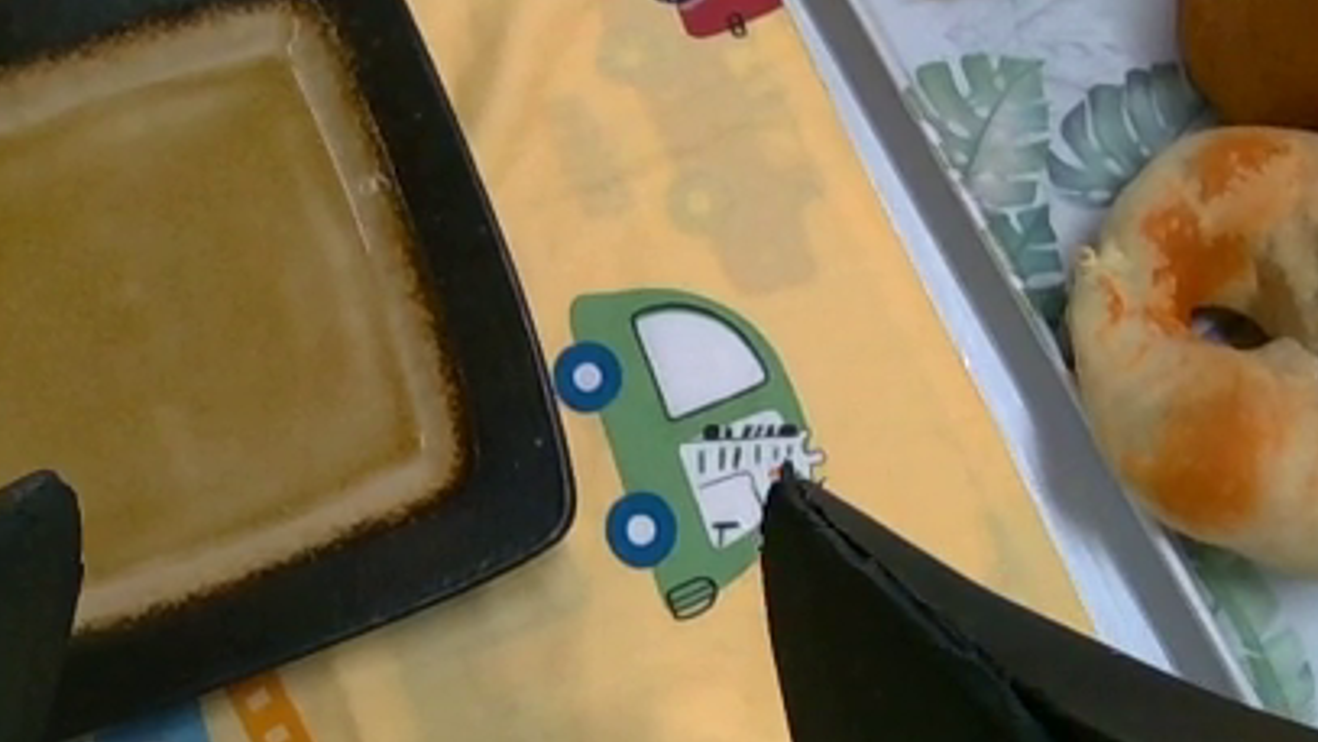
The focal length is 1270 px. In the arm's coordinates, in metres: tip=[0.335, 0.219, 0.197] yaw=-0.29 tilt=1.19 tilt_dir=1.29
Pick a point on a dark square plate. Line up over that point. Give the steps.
Dark square plate: pixel (506, 507)
Where the gripper would land: (471, 646)
Gap right in the picture ≈ 0.010 m
Gap up in the picture ≈ 0.031 m
Picture right, in the arm's axes = (cos(yaw), sin(yaw)) = (cos(-0.29), sin(-0.29)) = (0.958, -0.286)
Picture up, in the arm's axes = (-sin(yaw), cos(yaw)) = (0.286, 0.958)
Move = gap right × picture right + gap up × picture up = 0.010 × (0.958, -0.286) + 0.031 × (0.286, 0.958) = (0.018, 0.027) m
Goal = tip + move = (0.335, 0.219) + (0.018, 0.027) = (0.353, 0.246) m
Length of the move = √(0.018² + 0.027²) = 0.032 m
Lined up before moving (within 0.02 m)? 0.032 ≥ 0.02, so no
